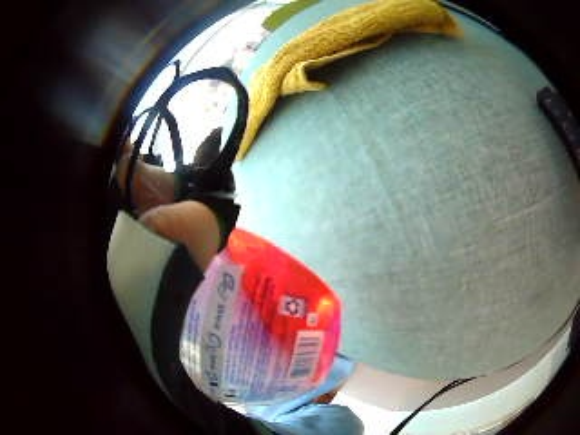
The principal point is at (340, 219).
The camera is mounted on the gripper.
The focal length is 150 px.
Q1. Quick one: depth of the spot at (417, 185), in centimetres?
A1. Roughly 7.8 cm.

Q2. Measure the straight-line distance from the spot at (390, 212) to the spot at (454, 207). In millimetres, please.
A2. Somewhere around 41 mm.

